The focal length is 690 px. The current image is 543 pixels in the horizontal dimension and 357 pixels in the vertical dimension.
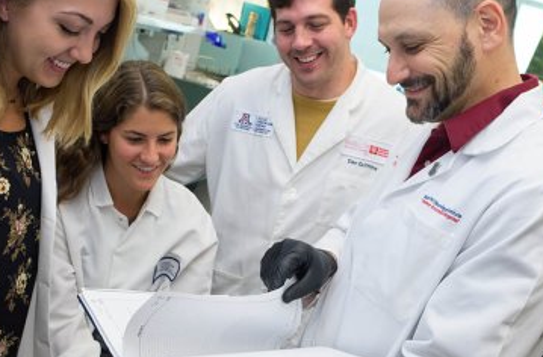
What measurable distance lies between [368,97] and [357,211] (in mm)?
692

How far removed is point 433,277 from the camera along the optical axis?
112cm

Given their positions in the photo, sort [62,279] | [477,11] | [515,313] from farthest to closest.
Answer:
1. [62,279]
2. [477,11]
3. [515,313]

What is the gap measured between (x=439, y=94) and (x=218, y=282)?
1060mm

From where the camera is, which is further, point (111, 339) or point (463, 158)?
point (463, 158)

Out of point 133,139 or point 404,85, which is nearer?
point 404,85

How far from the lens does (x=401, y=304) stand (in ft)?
3.80

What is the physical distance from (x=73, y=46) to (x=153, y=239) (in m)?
0.64

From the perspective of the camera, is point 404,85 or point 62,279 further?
point 62,279

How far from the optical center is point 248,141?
2.09m

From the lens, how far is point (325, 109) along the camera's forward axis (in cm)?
214

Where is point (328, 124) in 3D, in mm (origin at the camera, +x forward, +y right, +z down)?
(2051, 169, -156)

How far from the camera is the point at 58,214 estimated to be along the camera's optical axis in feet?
5.37

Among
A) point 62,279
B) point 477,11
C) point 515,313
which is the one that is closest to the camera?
point 515,313

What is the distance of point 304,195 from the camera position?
2.03 m

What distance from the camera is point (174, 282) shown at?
68.2 inches

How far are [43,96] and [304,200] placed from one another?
0.90 m

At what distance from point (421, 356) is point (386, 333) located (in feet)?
0.48

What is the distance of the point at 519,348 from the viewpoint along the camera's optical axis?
1.02 meters

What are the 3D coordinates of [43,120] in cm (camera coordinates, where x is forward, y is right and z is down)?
(134, -44, -11)

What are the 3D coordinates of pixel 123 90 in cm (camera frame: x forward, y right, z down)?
(170, -36, -21)

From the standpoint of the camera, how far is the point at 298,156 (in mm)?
2068

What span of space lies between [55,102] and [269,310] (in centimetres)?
57
